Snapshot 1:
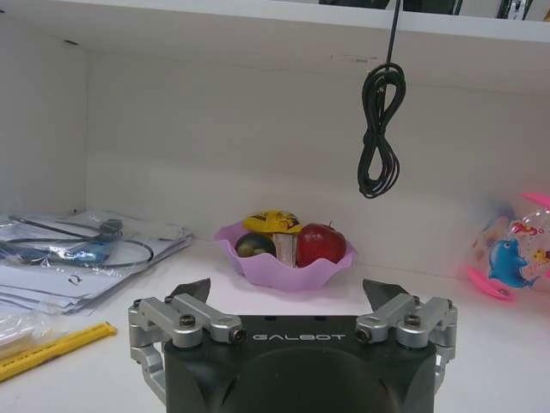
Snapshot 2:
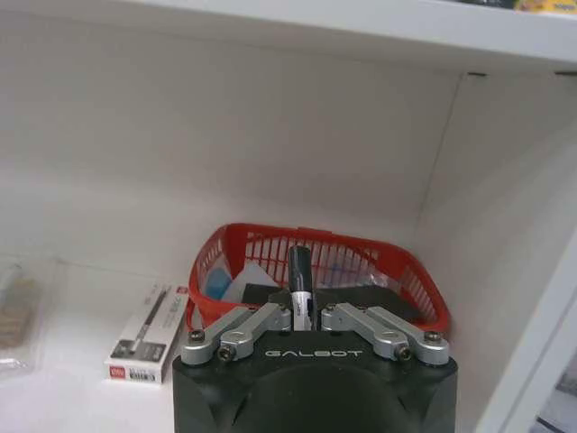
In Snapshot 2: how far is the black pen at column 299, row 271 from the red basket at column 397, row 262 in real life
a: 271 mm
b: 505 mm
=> a: 271 mm
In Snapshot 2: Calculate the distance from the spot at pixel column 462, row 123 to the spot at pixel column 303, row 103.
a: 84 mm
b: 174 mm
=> b: 174 mm
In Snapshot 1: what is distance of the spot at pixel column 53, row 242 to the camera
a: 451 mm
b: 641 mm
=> a: 451 mm
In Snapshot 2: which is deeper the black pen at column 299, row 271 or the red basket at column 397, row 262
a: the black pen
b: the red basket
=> b: the red basket
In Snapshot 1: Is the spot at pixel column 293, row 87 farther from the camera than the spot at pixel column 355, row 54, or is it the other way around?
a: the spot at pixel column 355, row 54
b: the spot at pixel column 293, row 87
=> b: the spot at pixel column 293, row 87
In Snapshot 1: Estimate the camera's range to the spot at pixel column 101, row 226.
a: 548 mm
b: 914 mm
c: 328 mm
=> a: 548 mm
